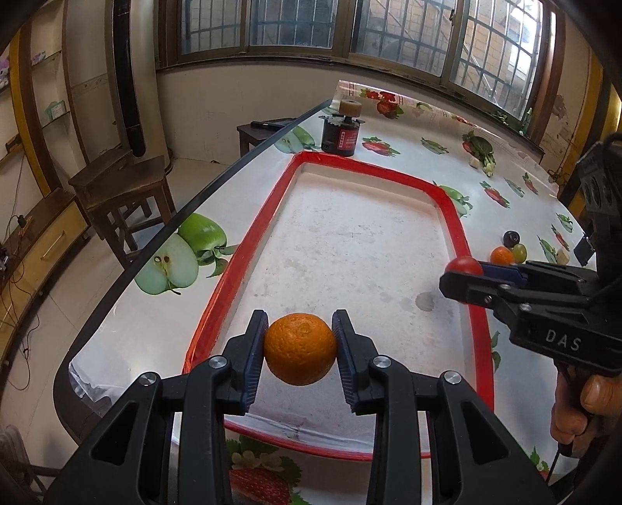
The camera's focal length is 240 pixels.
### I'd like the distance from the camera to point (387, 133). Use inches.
18.8

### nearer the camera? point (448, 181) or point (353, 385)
point (353, 385)

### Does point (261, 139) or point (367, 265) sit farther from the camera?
point (261, 139)

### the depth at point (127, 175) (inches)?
32.4

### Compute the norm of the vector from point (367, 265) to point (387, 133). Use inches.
16.6

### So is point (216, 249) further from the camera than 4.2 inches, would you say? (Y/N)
Y

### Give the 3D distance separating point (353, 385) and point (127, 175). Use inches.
45.3

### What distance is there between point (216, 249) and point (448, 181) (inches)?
15.5

